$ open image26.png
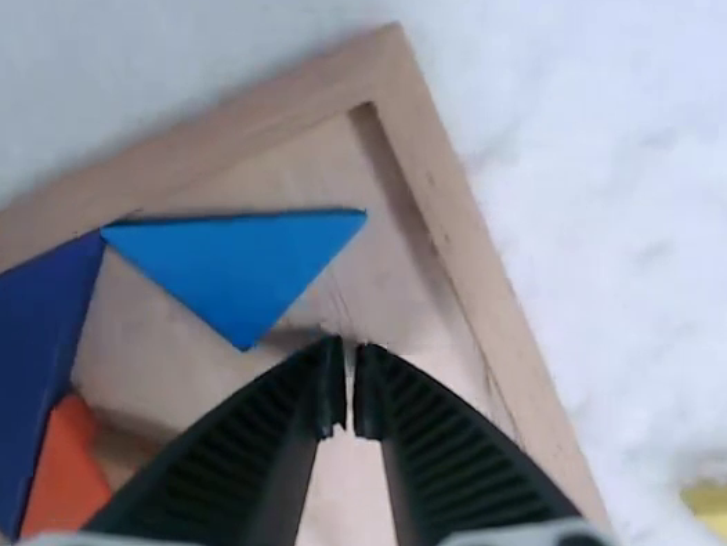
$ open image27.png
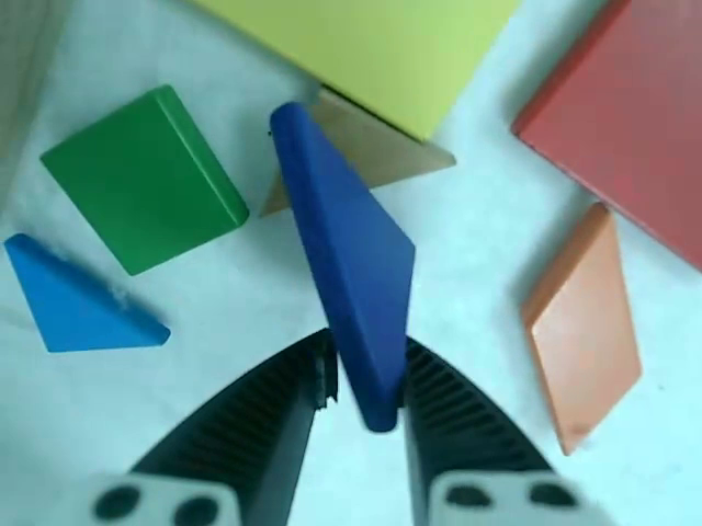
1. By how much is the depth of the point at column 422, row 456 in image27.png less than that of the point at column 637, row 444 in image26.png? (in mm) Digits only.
62
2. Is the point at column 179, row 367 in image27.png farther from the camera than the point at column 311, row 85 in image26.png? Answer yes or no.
Yes
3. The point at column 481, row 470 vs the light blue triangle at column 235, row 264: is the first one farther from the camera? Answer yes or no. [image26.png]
No
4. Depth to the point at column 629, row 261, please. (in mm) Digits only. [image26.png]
136
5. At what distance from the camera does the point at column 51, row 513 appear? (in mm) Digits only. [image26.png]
135
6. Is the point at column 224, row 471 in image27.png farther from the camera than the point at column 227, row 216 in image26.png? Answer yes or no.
No
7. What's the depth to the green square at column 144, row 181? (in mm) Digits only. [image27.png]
116
